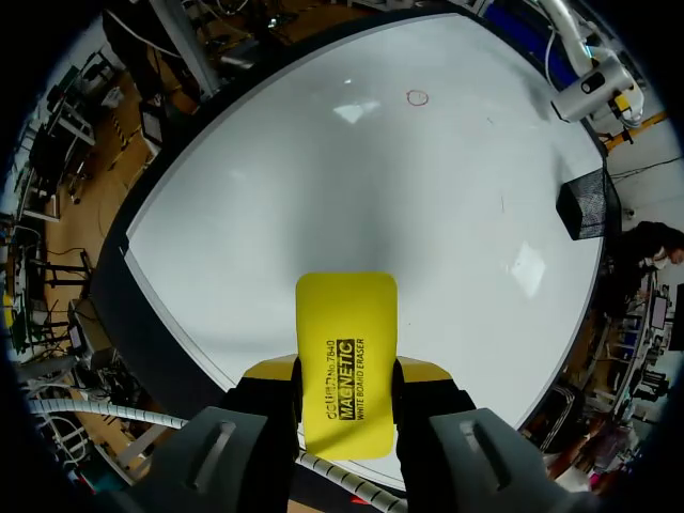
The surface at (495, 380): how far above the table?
0.000 metres
